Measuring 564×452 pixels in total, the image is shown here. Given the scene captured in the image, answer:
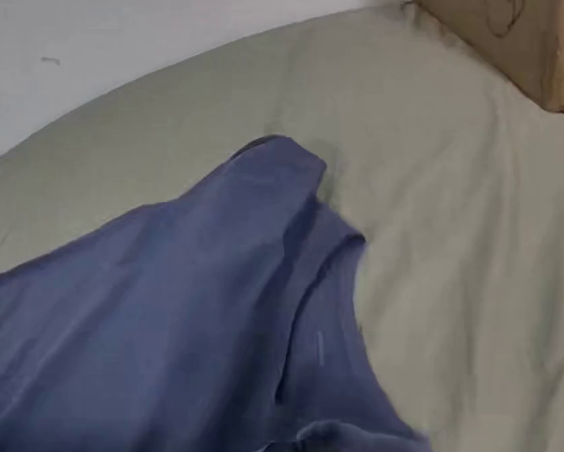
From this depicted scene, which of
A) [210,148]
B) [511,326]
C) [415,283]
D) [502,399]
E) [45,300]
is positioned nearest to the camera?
[502,399]

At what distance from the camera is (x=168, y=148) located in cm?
57.2

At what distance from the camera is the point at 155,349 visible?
0.314m

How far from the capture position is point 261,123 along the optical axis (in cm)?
53.3

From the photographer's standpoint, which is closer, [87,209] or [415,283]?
[415,283]

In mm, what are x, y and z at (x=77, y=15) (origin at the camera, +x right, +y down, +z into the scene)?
(-508, -549, 801)

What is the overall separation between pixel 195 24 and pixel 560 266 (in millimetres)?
919

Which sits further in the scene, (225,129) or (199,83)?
(199,83)

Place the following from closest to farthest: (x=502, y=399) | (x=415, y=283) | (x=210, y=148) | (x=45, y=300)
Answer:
(x=502, y=399) → (x=415, y=283) → (x=45, y=300) → (x=210, y=148)

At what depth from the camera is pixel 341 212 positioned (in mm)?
366

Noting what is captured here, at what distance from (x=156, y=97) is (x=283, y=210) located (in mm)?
547

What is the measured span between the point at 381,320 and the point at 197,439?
0.166m

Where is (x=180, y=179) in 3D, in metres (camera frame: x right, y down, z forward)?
(-0.132, -0.063, 0.493)

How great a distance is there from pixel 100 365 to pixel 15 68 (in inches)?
38.56

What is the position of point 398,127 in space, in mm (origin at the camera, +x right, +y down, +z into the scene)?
(138, -121, 443)

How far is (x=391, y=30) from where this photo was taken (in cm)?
68.8

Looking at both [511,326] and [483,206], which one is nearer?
[511,326]

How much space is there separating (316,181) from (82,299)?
0.287m

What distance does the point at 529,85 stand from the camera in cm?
43.9

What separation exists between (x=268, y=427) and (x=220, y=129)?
0.433 m

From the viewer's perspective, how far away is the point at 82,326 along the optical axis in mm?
362

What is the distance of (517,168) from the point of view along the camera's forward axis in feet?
1.144

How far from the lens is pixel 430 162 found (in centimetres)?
38.6
